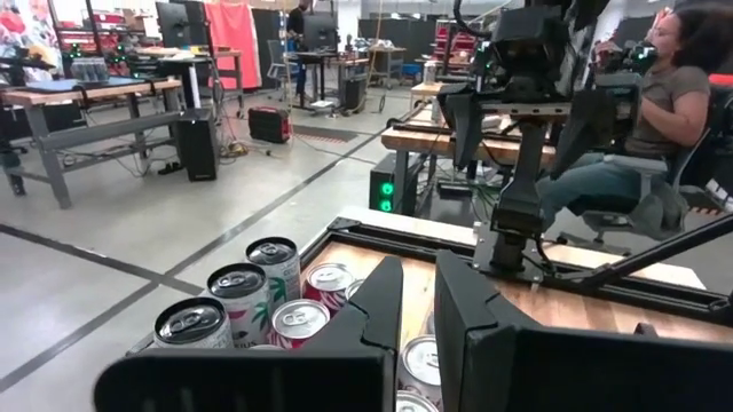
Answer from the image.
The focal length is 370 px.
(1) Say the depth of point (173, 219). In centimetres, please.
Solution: ~281.6 centimetres.
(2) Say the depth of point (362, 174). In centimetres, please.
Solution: ~375.2 centimetres.
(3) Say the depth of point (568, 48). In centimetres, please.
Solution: ~34.7 centimetres.
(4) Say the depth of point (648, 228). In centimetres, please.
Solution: ~174.7 centimetres.
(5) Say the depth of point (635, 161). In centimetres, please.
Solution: ~176.8 centimetres.
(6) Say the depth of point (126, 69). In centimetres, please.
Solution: ~340.7 centimetres.
